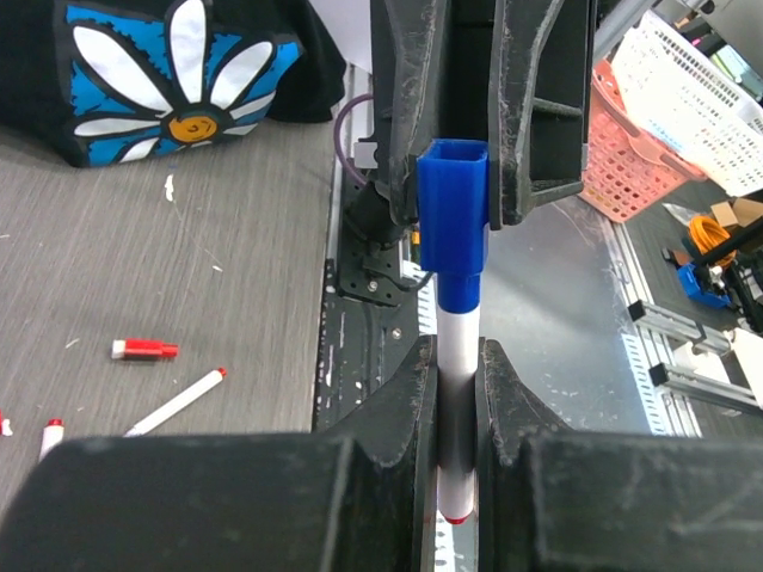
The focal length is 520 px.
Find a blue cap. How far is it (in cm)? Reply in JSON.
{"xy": [454, 231], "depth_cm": 9.5}
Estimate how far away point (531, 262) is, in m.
0.75
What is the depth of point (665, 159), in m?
0.84
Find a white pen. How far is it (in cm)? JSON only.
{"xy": [197, 389], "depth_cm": 38.0}
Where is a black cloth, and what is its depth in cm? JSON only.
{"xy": [29, 75], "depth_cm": 37.1}
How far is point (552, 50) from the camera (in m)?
0.15
